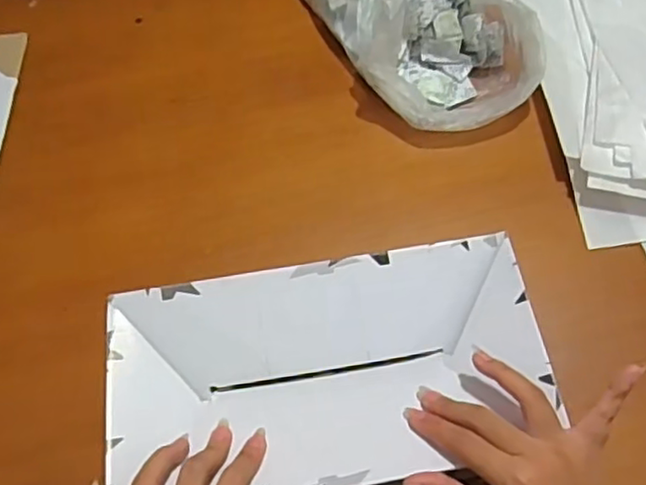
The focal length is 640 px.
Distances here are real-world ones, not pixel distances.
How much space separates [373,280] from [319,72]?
27.9cm

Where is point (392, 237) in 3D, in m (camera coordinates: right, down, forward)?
(0.062, -0.005, 0.571)

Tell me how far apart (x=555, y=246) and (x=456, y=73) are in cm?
19.0

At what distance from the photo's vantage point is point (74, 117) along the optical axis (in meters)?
0.624

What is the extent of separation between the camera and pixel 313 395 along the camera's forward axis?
0.439 metres

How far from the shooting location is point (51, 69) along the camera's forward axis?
2.133 ft

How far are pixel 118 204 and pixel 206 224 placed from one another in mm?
84

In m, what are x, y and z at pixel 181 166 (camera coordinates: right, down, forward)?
(-0.133, -0.072, 0.609)

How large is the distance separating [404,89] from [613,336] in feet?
0.900

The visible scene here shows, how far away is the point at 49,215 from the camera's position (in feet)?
1.928

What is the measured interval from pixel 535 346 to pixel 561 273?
0.507 ft

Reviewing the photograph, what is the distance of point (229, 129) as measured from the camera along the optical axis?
0.620 metres

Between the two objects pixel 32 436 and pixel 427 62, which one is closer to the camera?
pixel 32 436

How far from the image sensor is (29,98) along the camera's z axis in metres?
0.636

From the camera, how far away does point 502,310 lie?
0.429 metres

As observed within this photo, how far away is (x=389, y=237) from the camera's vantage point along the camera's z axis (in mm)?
571

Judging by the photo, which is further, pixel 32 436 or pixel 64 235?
pixel 64 235

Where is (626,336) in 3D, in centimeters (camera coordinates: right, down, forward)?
(24.6, 7.6, 51.7)

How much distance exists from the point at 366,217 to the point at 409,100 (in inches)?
4.42

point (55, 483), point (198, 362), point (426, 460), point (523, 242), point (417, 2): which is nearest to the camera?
point (426, 460)

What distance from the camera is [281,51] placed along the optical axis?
652 mm

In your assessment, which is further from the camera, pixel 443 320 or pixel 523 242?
pixel 523 242

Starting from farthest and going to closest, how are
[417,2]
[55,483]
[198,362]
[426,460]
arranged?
1. [417,2]
2. [55,483]
3. [198,362]
4. [426,460]
